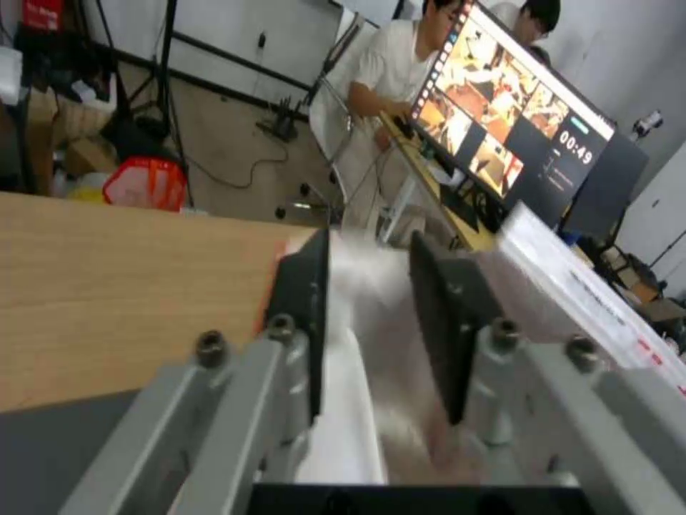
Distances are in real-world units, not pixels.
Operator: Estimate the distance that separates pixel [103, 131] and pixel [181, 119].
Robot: 67 centimeters
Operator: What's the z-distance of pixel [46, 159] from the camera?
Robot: 125 centimeters
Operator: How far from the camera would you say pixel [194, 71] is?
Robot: 265 centimeters
